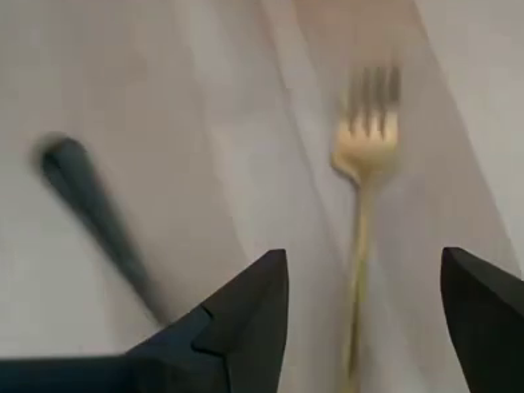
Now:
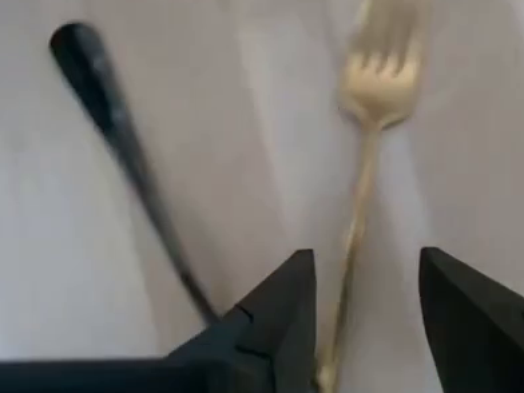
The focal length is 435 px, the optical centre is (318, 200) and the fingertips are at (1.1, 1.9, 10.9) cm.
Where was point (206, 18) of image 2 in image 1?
[181, 123]
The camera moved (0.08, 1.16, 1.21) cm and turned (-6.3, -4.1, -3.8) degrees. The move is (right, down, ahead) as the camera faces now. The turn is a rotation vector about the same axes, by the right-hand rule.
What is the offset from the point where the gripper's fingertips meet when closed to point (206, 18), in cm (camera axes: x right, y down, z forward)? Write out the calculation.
In image 1: (181, 123)
Lens distortion: small
Corrected for the turn = (181, 123) rotated by (6.3, 4.1, 3.8) degrees = (218, 66)
Shift in y = 66 - 18 = 48 px
Pixels from centre = 66 - 200 = -134 px
Depth = (focal length * move down - pixels from centre * move ahead) / shift = (435 * 1.16 - (-134) * 1.21) / 48 = (504.6 - (-162.14)) / 48 = 666.74 / 48 = 13.9 cm
Right of the camera = (x - centre x) * depth / focal length = (206 - 318) * 13.9 / 435 = -3.6 cm
Down from the camera = (y - centre y) * depth / focal length = (18 - 200) * 13.9 / 435 = -5.8 cm
From the fingertips = (right, down, depth) - fingertips = (-3.6, -5.8, 13.9) - (1.1, 1.9, 10.9) = (-4.7, -7.7, 3.0) cm
If I closed now, would that point be between the fingertips? no
